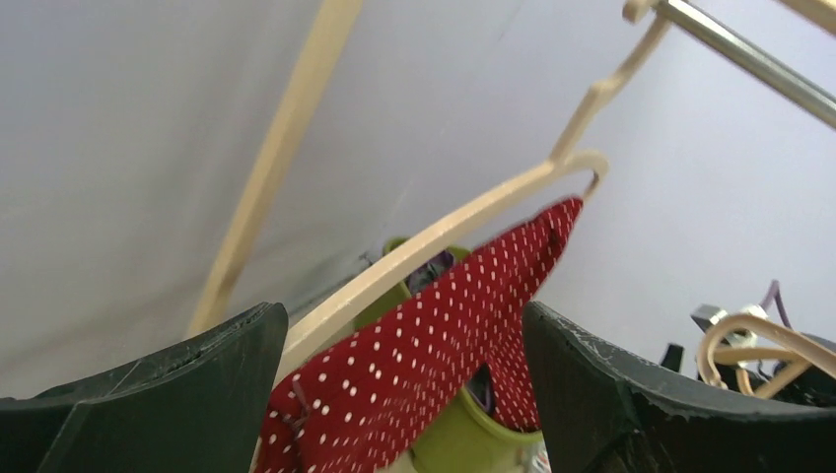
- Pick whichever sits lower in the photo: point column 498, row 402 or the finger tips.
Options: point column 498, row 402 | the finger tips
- point column 498, row 402
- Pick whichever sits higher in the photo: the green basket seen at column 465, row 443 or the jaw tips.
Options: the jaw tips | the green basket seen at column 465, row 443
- the jaw tips
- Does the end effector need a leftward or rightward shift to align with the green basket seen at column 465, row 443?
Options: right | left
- right
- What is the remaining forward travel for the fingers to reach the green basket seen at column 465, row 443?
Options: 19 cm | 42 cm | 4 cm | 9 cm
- 9 cm
